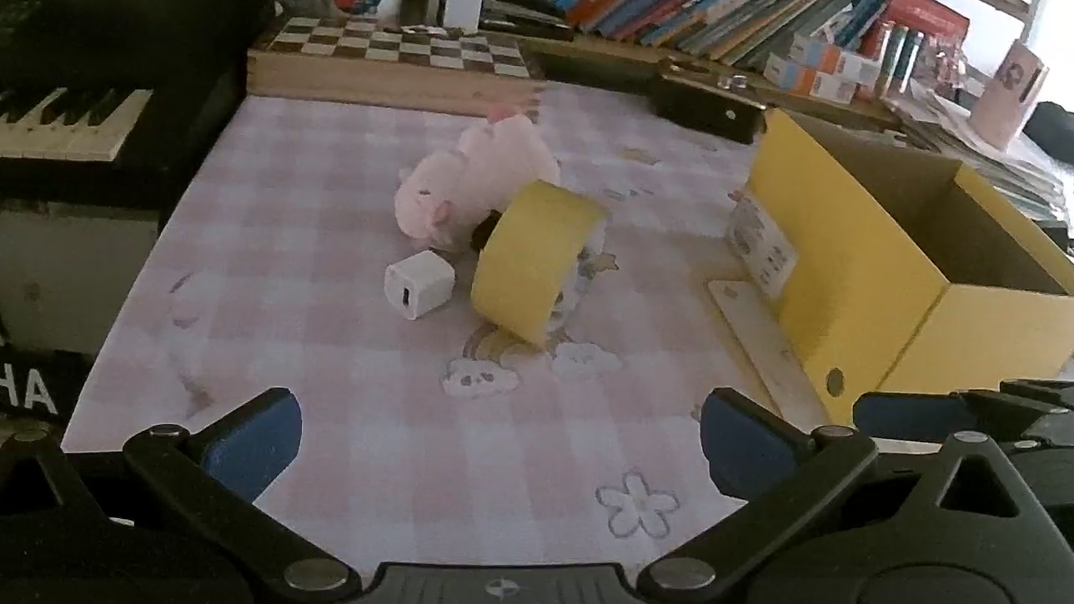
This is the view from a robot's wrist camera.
Between the black Yamaha keyboard and the small white charger cube, the lens is nearest to the small white charger cube.
The z-distance from the camera to the open yellow cardboard box at <880, 292> is 29.7 cm.
Given the wooden chessboard box at <397, 59> and the pink plush toy, the farther one from the lens is the wooden chessboard box.
The real-world width of the small white charger cube is close to 4.2 cm.
